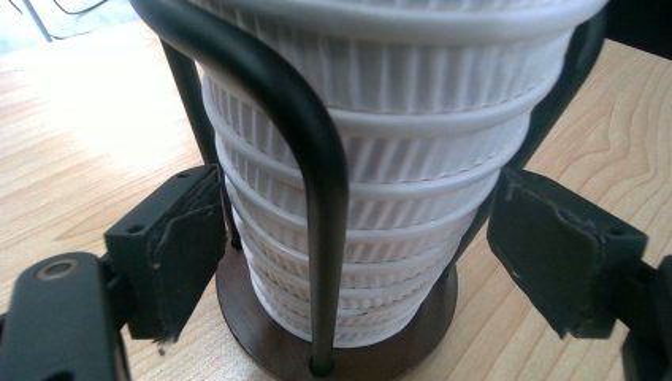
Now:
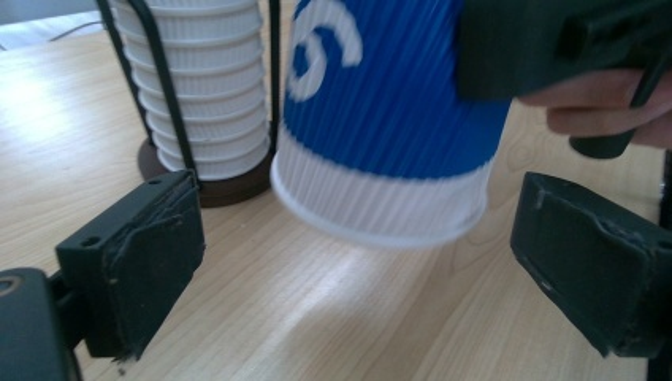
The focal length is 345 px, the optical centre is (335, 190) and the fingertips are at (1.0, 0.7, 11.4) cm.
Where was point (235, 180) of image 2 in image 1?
[384, 346]
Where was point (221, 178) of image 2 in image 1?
[361, 345]
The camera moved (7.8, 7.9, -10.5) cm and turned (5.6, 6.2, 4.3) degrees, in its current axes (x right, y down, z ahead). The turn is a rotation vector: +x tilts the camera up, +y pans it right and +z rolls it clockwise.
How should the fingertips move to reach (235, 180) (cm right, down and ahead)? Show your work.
Same point in image 1: (384, 346)
Lens distortion: small
With the camera's turn undone = (384, 346) rotated by (-5.6, -6.2, -4.3) degrees = (361, 384)
Disparity in y = 384 − 180 = 204 px
Pixels from centre = 384 − 190 = 194 px
Depth = (focal length × move down − pixels from centre × move ahead) / disparity = (345 × 7.9 − 194 × (-10.5)) / 204 = (2725.5 − (-2037)) / 204 = 4762.5 / 204 = 23.3 cm
Right of the camera = (x − centre x) × depth / focal length = (235 − 335) × 23.3 / 345 = -6.8 cm
Down from the camera = (y − centre y) × depth / focal length = (180 − 190) × 23.3 / 345 = -0.7 cm
Offset = (right, down, depth) − fingertips = (-6.8, -0.7, 23.3) − (1.0, 0.7, 11.4) = (-7.8, -1.4, 11.9) cm
Would the fingertips close on that exact spot? no
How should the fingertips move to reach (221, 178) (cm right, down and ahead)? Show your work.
Same point in image 1: (361, 345)
Lens distortion: small
With the camera's turn undone = (361, 345) rotated by (-5.6, -6.2, -4.3) degrees = (337, 386)
Disparity in y = 386 − 178 = 208 px
Pixels from centre = 386 − 190 = 196 px
Depth = (focal length × move down − pixels from centre × move ahead) / disparity = (345 × 7.9 − 196 × (-10.5)) / 208 = (2725.5 − (-2058)) / 208 = 4783.5 / 208 = 23.0 cm
Right of the camera = (x − centre x) × depth / focal length = (221 − 335) × 23.0 / 345 = -7.6 cm
Down from the camera = (y − centre y) × depth / focal length = (178 − 190) × 23.0 / 345 = -0.8 cm
Offset = (right, down, depth) − fingertips = (-7.6, -0.8, 23.0) − (1.0, 0.7, 11.4) = (-8.6, -1.5, 11.6) cm
Would the fingertips close on that exact spot? no
